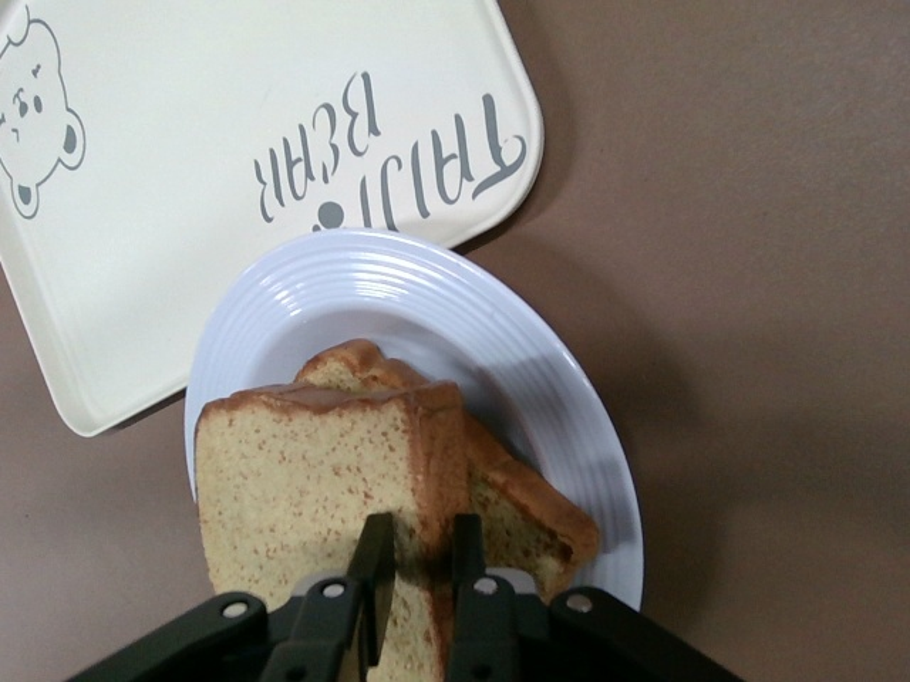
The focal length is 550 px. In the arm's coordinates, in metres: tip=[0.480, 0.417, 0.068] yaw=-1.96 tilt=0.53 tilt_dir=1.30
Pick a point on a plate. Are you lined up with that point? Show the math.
Plate: at (330, 287)
Going straight down, the gripper lands at: (422, 543)
Gap right in the image: about -0.066 m
Gap up in the image: about 0.072 m
Image right, in the arm's axes = (cos(yaw), sin(yaw)) = (cos(-1.96), sin(-1.96)) = (-0.379, -0.925)
Image up, in the arm's axes = (-sin(yaw), cos(yaw)) = (0.925, -0.379)
Move = gap right * image right + gap up * image up = -0.066 * (-0.379, -0.925) + 0.072 * (0.925, -0.379) = (0.092, 0.034) m
Target = tip + move = (0.480, 0.417) + (0.092, 0.034) = (0.572, 0.451) m
Length of the move = sqrt(0.092^2 + 0.034^2) = 0.098 m
Lined up (within 0.02 m)? 0.098 >= 0.02, so no
